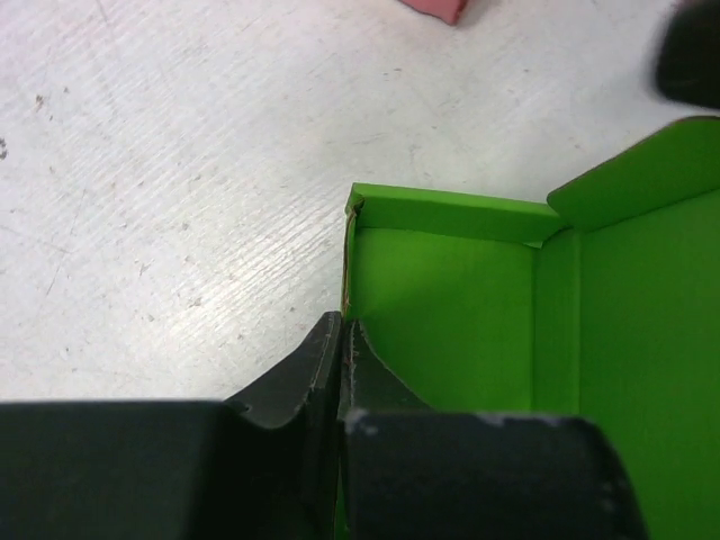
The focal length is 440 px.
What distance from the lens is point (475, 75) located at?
177mm

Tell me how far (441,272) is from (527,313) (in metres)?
0.038

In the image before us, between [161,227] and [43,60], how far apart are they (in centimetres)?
8.5

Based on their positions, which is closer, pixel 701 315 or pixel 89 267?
pixel 701 315

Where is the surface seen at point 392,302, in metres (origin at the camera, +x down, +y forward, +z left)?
(0.010, 0.168, -0.013)

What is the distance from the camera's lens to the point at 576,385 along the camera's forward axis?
5.91 inches

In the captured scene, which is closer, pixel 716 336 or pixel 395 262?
pixel 716 336

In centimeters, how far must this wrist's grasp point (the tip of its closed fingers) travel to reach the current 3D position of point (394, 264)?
3.4

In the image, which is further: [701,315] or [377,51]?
[377,51]

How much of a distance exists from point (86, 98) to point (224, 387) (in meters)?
0.131

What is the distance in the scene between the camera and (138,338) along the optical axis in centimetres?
17.7

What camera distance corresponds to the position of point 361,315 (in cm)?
16.6

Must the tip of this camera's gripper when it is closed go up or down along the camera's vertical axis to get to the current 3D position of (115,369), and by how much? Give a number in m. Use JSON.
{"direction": "down", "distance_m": 0.021}

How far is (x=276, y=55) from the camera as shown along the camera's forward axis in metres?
0.178

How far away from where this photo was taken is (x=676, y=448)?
0.115 m

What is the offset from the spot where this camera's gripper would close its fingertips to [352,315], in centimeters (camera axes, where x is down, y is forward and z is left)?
(-0.2, 1.6, -0.3)

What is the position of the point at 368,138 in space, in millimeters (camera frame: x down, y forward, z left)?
(-55, 177, -4)

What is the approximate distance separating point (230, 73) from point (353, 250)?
0.291ft

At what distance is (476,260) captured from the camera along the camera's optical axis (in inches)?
6.77

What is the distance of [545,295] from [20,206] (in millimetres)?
212

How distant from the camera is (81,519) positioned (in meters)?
0.028

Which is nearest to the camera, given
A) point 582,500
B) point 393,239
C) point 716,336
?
point 582,500

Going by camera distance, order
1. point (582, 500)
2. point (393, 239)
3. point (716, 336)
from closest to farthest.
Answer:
point (582, 500)
point (716, 336)
point (393, 239)

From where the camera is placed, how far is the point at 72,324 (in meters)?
0.178

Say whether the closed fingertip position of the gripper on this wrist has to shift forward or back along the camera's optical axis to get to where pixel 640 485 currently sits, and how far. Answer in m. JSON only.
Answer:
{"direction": "back", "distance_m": 0.025}

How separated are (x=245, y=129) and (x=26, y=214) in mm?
96

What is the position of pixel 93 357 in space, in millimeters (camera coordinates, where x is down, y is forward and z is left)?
(33, 177, 107)
